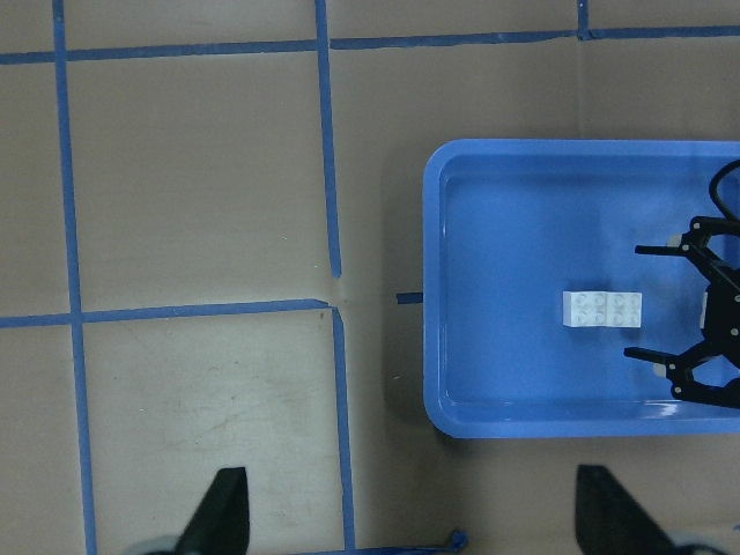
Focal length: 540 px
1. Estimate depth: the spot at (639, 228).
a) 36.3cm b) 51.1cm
b
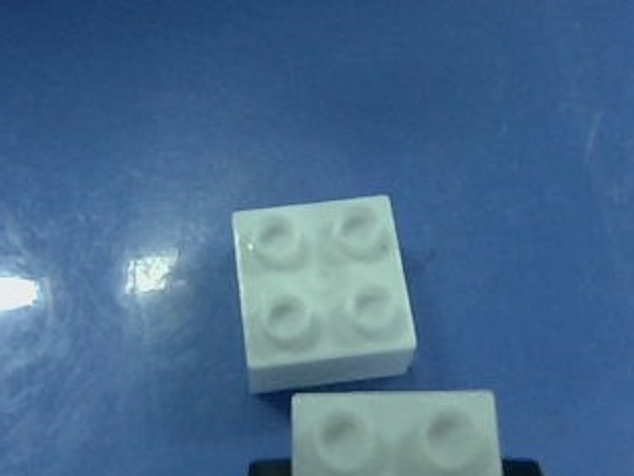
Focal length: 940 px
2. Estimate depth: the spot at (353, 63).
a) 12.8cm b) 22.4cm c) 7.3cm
b
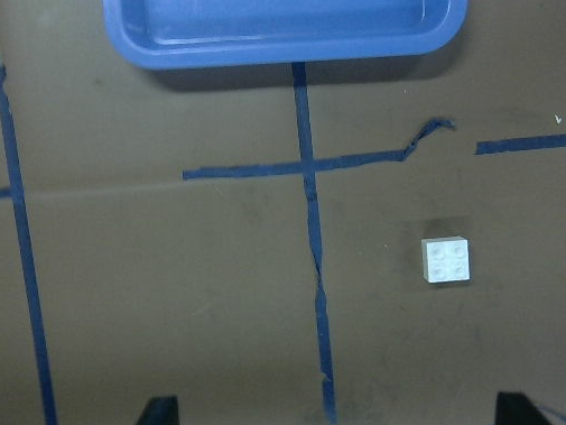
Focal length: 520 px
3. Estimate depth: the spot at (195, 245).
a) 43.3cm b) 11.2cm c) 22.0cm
a
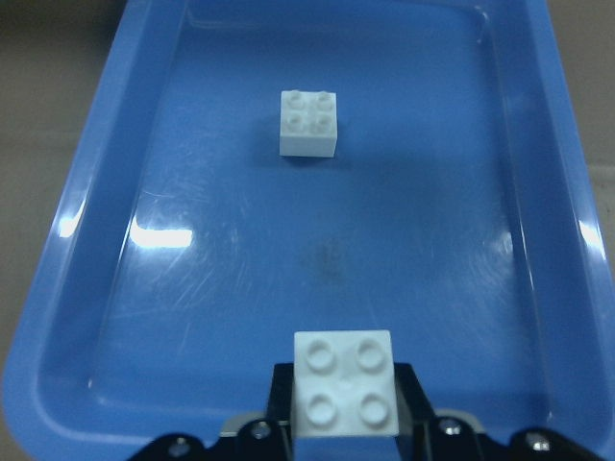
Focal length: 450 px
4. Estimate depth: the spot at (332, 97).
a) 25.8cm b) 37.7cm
a
